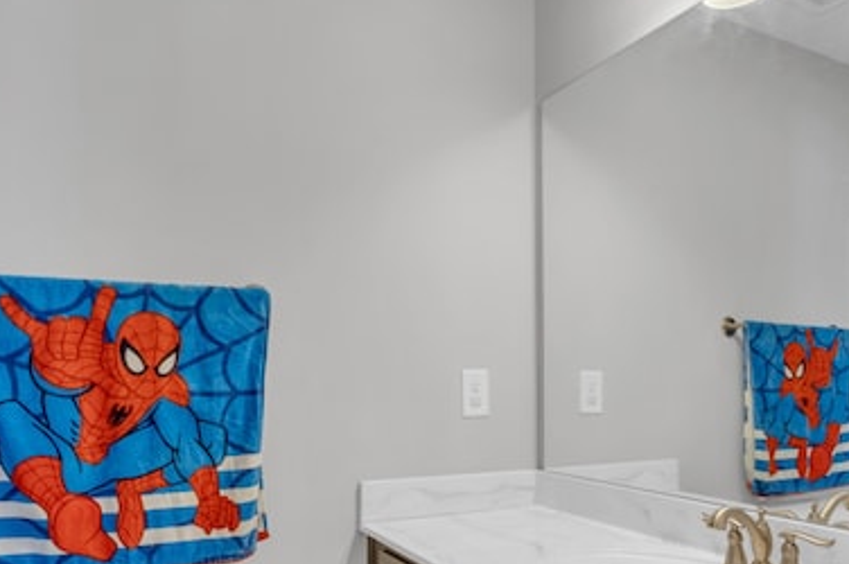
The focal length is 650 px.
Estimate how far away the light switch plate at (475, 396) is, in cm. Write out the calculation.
Opposite edges: (475, 368), (475, 417)
Actual span ≈ 13.5 cm
Apparent span = 417 - 368 = 49 px
Depth = focal length * actual span / apparent span = 650 * 13.5 / 49 = 179.1 cm
